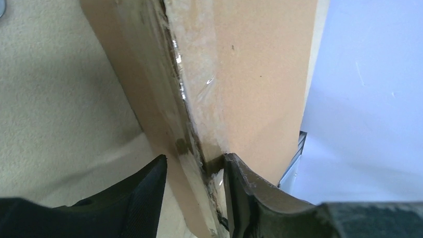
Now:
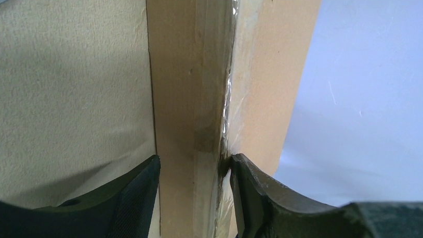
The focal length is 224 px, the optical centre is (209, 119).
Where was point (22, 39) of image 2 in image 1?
[19, 50]
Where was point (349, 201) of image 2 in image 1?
[381, 188]
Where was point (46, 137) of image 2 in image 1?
[52, 134]
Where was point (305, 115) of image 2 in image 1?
[330, 99]
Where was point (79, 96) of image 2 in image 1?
[78, 96]
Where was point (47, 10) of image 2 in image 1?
[39, 22]
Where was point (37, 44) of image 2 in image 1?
[33, 53]
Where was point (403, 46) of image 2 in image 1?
out of view
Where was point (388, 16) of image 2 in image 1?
out of view
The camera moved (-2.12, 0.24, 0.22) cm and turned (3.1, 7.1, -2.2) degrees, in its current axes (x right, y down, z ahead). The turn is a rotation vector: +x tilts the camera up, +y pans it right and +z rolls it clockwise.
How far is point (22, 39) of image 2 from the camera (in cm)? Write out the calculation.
Match in image 1: (19, 50)
Lens distortion: small
With the camera's turn undone = (19, 50) rotated by (-3.1, -7.1, 2.2) degrees = (-28, 47)
Disparity in x = -28 − 22 = -50 px
Pixels from centre = -28 − 209 = -237 px
Depth = (focal length × move right − pixels from centre × move ahead) ÷ disparity = (224 × (-2.12) − (-237) × 0.22) ÷ (-50) = (-474.88 − (-52.14)) ÷ (-50) = -422.74 ÷ (-50) = 8.5 cm
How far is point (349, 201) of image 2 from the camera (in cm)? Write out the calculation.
Match in image 1: (381, 188)
Lens distortion: small
With the camera's turn undone = (381, 188) rotated by (-3.1, -7.1, 2.2) degrees = (340, 201)
Disparity in x = 340 − 349 = -9 px, too small to triangulate
Estimated depth ≈ 61.7 cm
